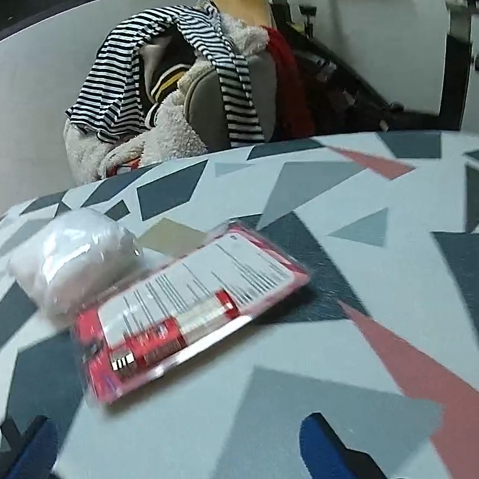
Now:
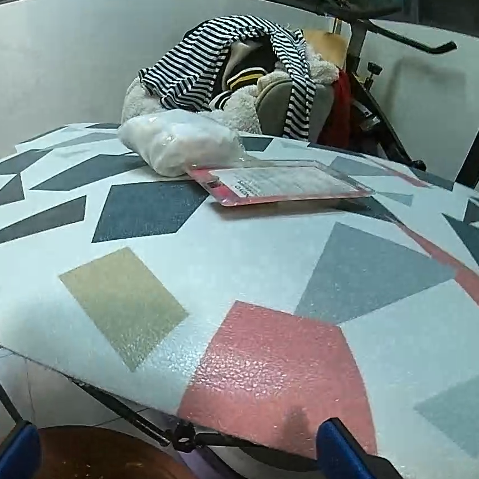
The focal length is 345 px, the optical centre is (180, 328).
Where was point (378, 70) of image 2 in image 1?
[312, 10]
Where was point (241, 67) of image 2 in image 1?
[161, 71]
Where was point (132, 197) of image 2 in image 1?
[30, 379]
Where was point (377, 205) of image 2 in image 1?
[329, 276]
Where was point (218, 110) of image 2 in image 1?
[153, 129]
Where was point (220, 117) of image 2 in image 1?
[153, 142]
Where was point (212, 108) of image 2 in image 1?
[149, 127]
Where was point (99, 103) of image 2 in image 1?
[49, 156]
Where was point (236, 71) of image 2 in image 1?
[157, 78]
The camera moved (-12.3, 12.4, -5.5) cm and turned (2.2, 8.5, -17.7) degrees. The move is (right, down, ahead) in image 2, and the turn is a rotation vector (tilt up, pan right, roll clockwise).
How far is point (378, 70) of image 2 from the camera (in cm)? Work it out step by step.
Match in image 1: (312, 10)
Lens distortion: too large to triangulate
Depth ≈ 76.1 cm
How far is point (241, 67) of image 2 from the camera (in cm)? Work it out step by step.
Match in image 1: (161, 71)
Lens distortion: too large to triangulate
Depth ≈ 71.0 cm
